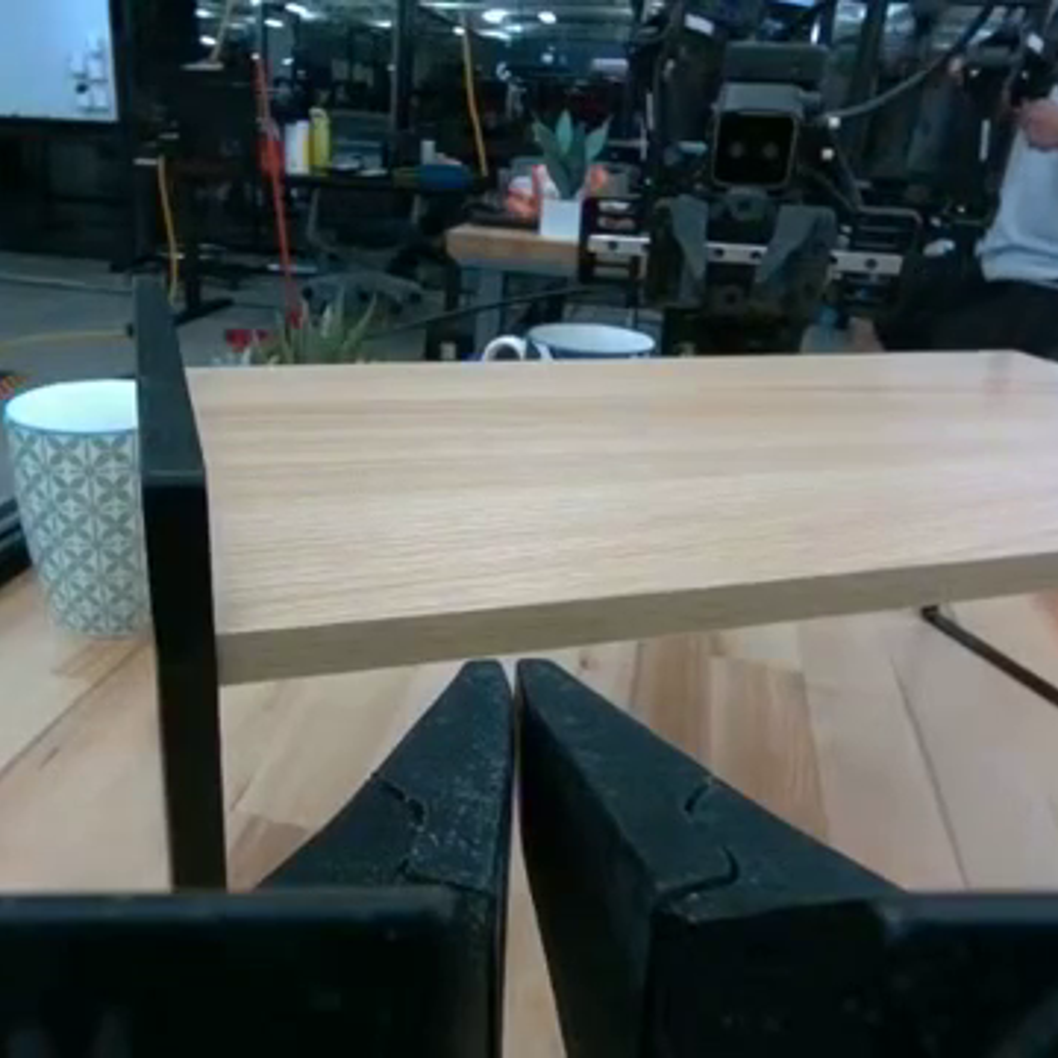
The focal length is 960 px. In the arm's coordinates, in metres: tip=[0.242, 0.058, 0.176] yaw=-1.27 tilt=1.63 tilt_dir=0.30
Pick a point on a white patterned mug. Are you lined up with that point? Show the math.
White patterned mug: pixel (77, 504)
Spot straight below the gripper: below the picture
Gap right in the picture ≈ -0.165 m
Gap up in the picture ≈ 0.320 m
Picture right, in the arm's axes = (cos(yaw), sin(yaw)) = (cos(-1.27), sin(-1.27)) = (0.296, -0.955)
Picture up, in the arm's axes = (-sin(yaw), cos(yaw)) = (0.955, 0.296)
Move = gap right × picture right + gap up × picture up = -0.165 × (0.296, -0.955) + 0.320 × (0.955, 0.296) = (0.257, 0.252) m
Goal = tip + move = (0.242, 0.058) + (0.257, 0.252) = (0.499, 0.310) m
Distance to move = √(0.257² + 0.252²) = 0.360 m
Lined up (within 0.02 m)? 0.360 ≥ 0.02, so no
